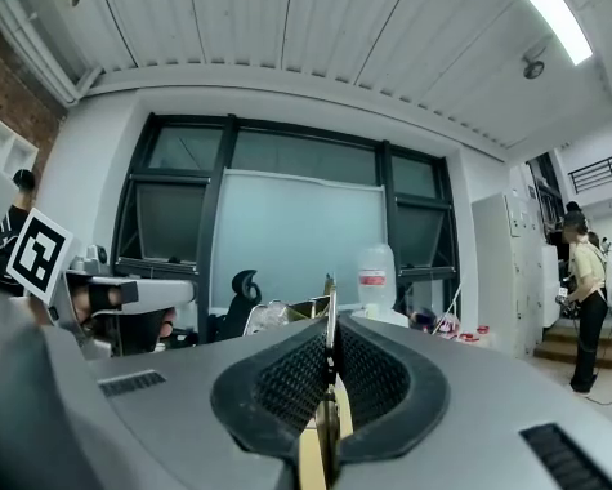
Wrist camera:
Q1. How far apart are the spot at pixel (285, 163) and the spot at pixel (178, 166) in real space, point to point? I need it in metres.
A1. 1.08 metres

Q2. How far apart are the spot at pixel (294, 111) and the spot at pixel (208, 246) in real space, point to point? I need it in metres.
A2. 1.41 metres

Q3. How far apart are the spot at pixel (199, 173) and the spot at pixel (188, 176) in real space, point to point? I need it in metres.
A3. 0.10 metres

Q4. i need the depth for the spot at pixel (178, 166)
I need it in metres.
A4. 1.73 metres

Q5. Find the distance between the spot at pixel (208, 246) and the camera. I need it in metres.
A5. 1.55 metres

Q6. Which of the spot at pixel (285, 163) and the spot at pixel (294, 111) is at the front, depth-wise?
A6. the spot at pixel (294, 111)

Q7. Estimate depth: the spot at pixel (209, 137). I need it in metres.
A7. 1.76 metres

